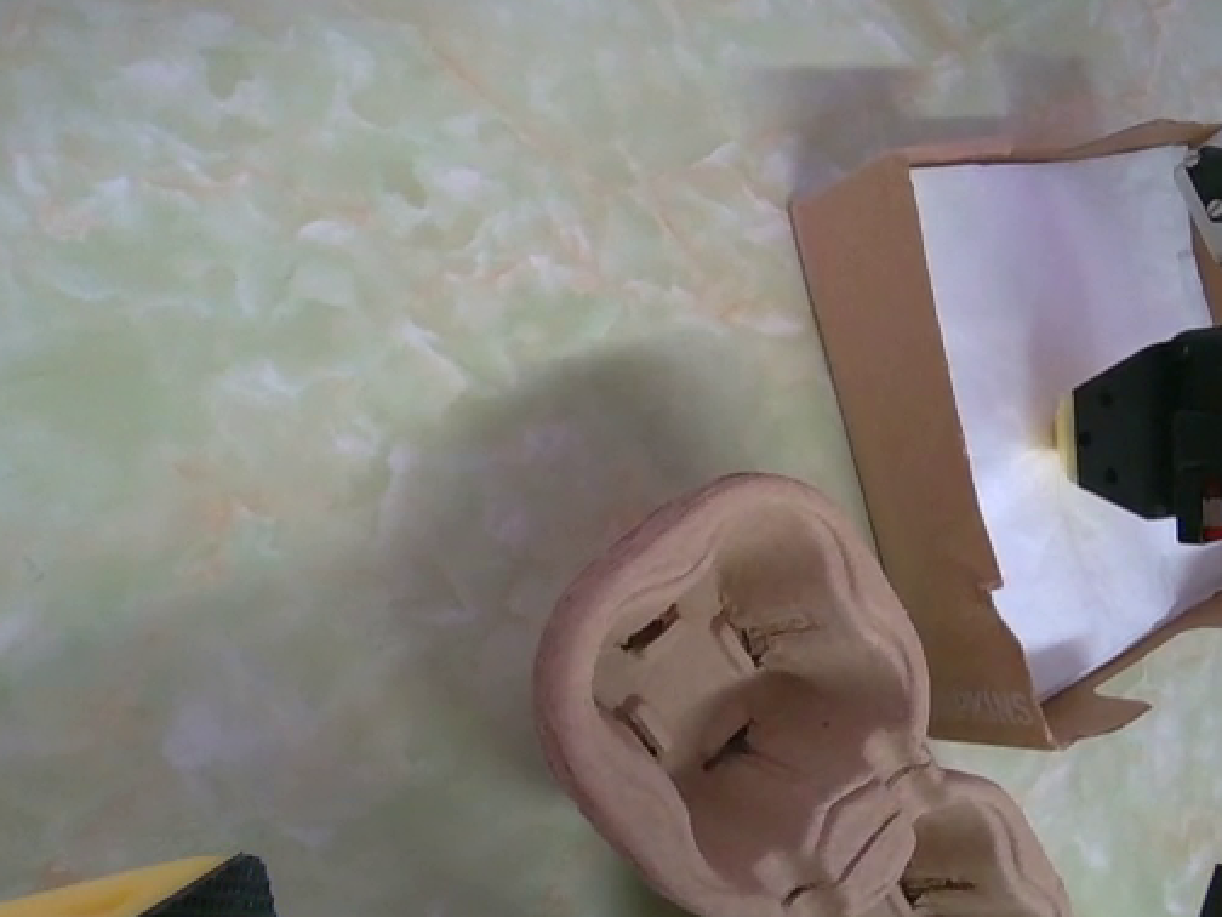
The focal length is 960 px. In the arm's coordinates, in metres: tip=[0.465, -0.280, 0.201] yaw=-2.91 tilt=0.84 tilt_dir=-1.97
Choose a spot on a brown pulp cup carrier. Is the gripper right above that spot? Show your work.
Brown pulp cup carrier: at (733, 685)
Going straight down, the gripper lands at: (346, 738)
Offset right in the image ≈ 0.110 m
Offset up in the image ≈ 0.015 m
Image right, in the arm's axes = (cos(yaw), sin(yaw)) = (cos(-2.91), sin(-2.91)) = (-0.973, -0.230)
Image up, in the arm's axes = (-sin(yaw), cos(yaw)) = (0.230, -0.973)
Move = offset right · image right + offset up · image up = 0.110 · (-0.973, -0.230) + 0.015 · (0.230, -0.973) = (-0.104, -0.040) m
Target = tip + move = (0.465, -0.280) + (-0.104, -0.040) = (0.361, -0.320) m
Length of the move = √((-0.104)² + (-0.040)²) = 0.111 m
Lined up (within 0.02 m)? 0.111 ≥ 0.02, so no
